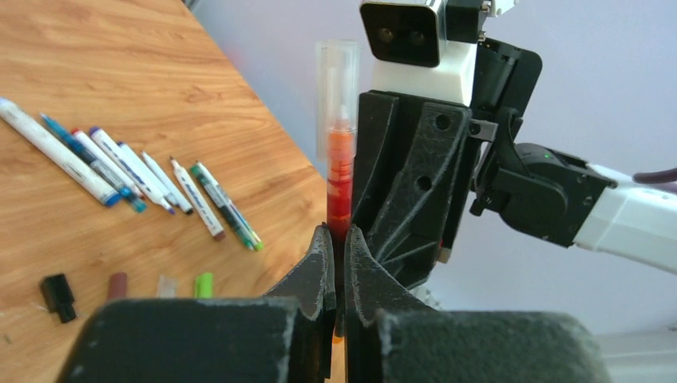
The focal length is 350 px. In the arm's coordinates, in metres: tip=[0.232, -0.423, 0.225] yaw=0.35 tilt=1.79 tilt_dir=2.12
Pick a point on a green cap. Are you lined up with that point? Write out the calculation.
Green cap: pixel (205, 279)
Going straight down, the gripper lands: below the picture
Gap right in the picture ≈ 0.009 m
Gap up in the picture ≈ 0.109 m
Picture right, in the arm's axes = (cos(yaw), sin(yaw)) = (cos(0.35), sin(0.35)) = (0.939, 0.343)
Picture up, in the arm's axes = (-sin(yaw), cos(yaw)) = (-0.343, 0.939)
Move = gap right × picture right + gap up × picture up = 0.009 × (0.939, 0.343) + 0.109 × (-0.343, 0.939) = (-0.029, 0.105) m
Target = tip + move = (0.232, -0.423) + (-0.029, 0.105) = (0.203, -0.318) m
Length of the move = √((-0.029)² + 0.105²) = 0.109 m
Lined up (within 0.02 m)? 0.109 ≥ 0.02, so no
